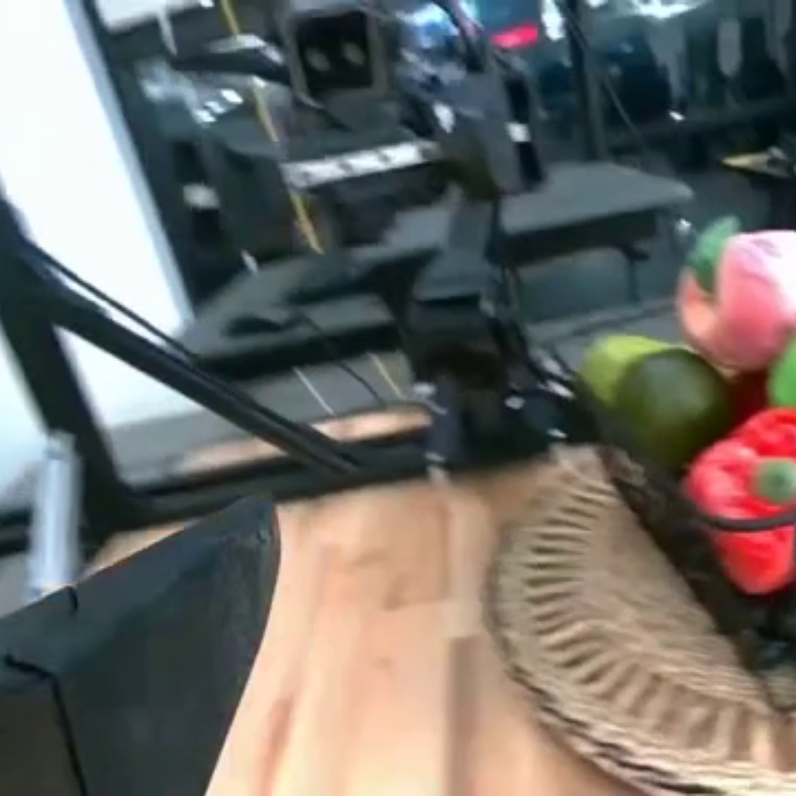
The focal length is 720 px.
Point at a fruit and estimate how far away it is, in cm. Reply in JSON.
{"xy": [671, 396], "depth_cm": 36.4}
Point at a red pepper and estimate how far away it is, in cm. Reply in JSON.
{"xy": [779, 461], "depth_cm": 29.3}
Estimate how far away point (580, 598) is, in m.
0.43
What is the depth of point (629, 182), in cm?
107.5
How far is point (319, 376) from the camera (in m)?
0.96
